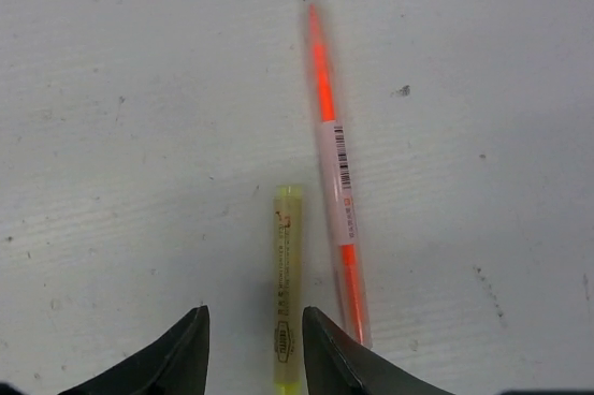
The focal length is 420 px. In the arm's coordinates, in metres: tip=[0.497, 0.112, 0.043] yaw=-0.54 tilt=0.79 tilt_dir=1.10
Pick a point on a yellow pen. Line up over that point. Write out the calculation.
Yellow pen: at (285, 305)
Going straight down, the gripper lands at: (260, 283)
Error right in the picture ≈ 0.010 m
Error up in the picture ≈ -0.009 m
Picture right, in the arm's axes = (cos(yaw), sin(yaw)) = (cos(-0.54), sin(-0.54)) = (0.858, -0.514)
Picture up, in the arm's axes = (-sin(yaw), cos(yaw)) = (0.514, 0.858)
Move = error right × picture right + error up × picture up = 0.010 × (0.858, -0.514) + (-0.009) × (0.514, 0.858) = (0.004, -0.013) m
New position = tip + move = (0.497, 0.112) + (0.004, -0.013) = (0.501, 0.099) m
Distance to move = √(0.004² + (-0.013)²) = 0.014 m
Already lined up (within 0.02 m)? 0.014 < 0.02, so yes
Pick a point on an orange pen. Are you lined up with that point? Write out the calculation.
Orange pen: at (336, 176)
Going straight down, the gripper lands at: (260, 283)
Error right in the picture ≈ 0.031 m
Error up in the picture ≈ 0.044 m
Picture right, in the arm's axes = (cos(yaw), sin(yaw)) = (cos(-0.54), sin(-0.54)) = (0.858, -0.514)
Picture up, in the arm's axes = (-sin(yaw), cos(yaw)) = (0.514, 0.858)
Move = error right × picture right + error up × picture up = 0.031 × (0.858, -0.514) + 0.044 × (0.514, 0.858) = (0.049, 0.022) m
New position = tip + move = (0.497, 0.112) + (0.049, 0.022) = (0.546, 0.134) m
Distance to move = √(0.049² + 0.022²) = 0.054 m
Lined up (within 0.02 m)? 0.054 ≥ 0.02, so no
